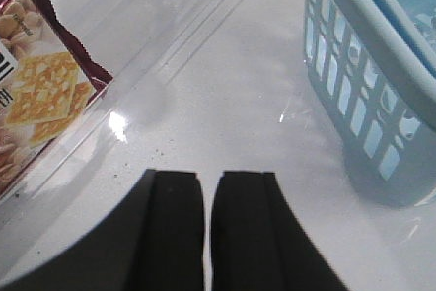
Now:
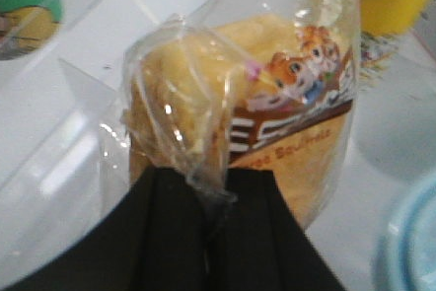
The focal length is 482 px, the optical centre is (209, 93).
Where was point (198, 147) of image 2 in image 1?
out of view
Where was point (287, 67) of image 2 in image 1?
out of view
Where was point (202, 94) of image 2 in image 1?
out of view
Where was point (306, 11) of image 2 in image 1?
out of view
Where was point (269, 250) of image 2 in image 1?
on the gripper
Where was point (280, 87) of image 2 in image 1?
out of view
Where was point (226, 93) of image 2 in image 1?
out of view
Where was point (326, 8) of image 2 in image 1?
out of view
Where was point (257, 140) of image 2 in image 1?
out of view
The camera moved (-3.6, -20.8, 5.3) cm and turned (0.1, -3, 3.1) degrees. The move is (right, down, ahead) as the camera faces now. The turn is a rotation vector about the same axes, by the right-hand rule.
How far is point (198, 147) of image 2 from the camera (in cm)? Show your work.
Same point in image 1: out of view, so can't triangulate
Estimated depth ≈ 11.0 cm
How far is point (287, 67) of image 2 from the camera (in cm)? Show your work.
Same point in image 1: out of view, so can't triangulate
Estimated depth ≈ 12.6 cm
